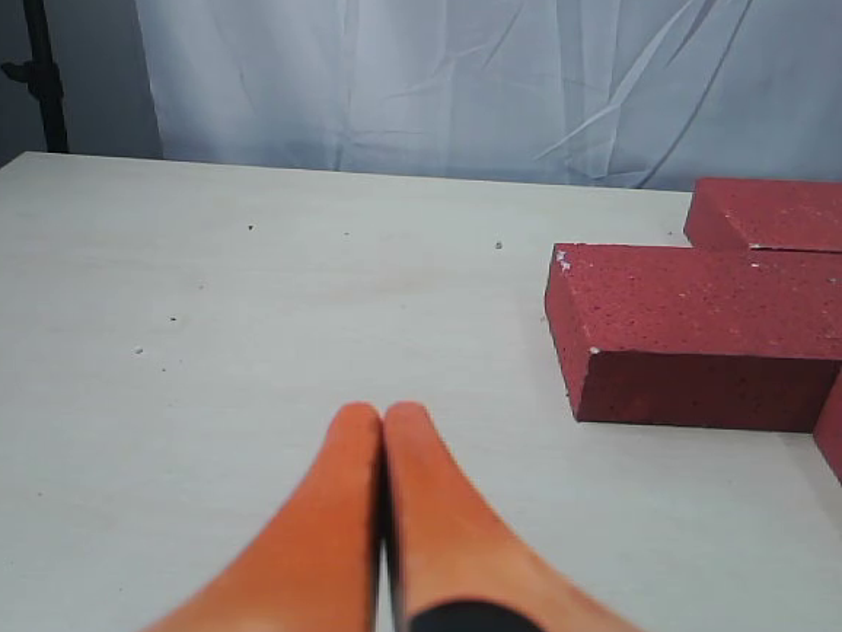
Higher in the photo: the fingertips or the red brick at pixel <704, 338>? the red brick at pixel <704, 338>
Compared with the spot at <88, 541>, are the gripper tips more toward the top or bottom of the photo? top
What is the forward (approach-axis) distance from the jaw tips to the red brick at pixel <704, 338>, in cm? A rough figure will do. 25 cm
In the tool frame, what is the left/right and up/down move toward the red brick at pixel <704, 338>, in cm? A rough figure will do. right by 18 cm, down by 10 cm
